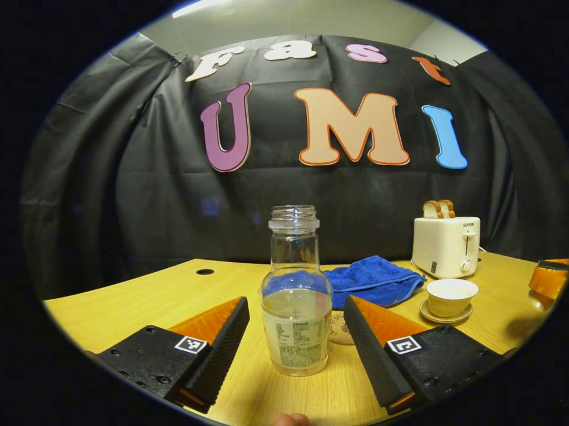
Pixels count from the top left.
i need the depth for the surface at x=301, y=348
(in centimeters) Digits only.
13
i need the depth for the bottle @ x=296, y=295
(in centimeters) Digits only.
14
i need the depth for the table @ x=156, y=295
(in centimeters) Digits only.
34
i need the depth for the coaster @ x=341, y=329
(in centimeters) Digits only.
23
